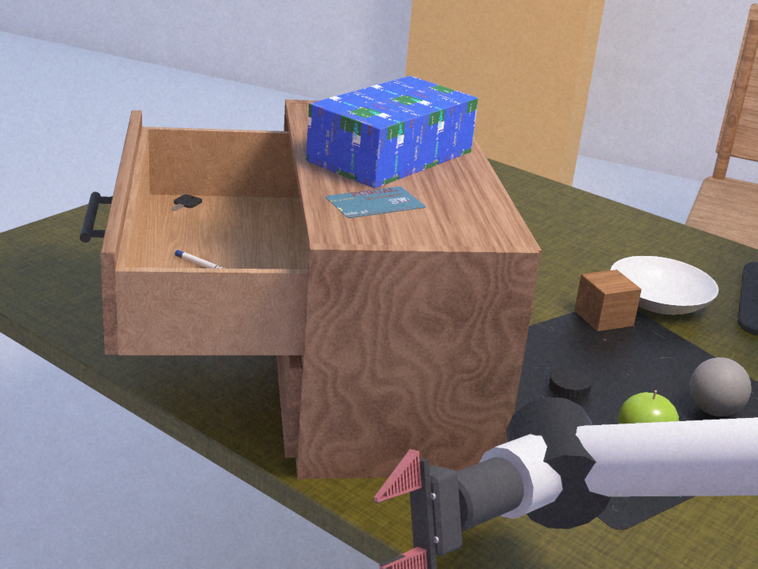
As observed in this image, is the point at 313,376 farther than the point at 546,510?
Yes

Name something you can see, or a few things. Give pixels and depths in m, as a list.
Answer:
- key (186,201): 1.292 m
- ball (720,386): 1.183 m

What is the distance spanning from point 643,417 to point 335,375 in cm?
34.0

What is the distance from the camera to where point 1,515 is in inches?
75.57

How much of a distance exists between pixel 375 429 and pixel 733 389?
42.1cm

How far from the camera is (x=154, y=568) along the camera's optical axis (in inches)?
72.18

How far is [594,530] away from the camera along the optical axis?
3.372 feet

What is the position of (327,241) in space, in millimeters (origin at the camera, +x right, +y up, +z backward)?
(-47, 39, -961)

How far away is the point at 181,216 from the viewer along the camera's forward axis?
1261 mm

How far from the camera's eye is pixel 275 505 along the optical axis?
6.579 ft

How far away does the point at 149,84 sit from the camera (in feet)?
13.635

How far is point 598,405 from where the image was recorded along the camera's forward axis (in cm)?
122.1

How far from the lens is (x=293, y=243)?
1221 mm

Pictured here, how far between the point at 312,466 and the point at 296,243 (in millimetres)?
283

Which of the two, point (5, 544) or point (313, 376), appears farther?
point (5, 544)

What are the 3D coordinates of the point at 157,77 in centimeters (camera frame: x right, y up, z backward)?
(-88.0, 82.4, -424.3)

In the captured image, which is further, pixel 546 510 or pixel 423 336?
pixel 423 336

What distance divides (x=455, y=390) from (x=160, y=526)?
1.063 metres
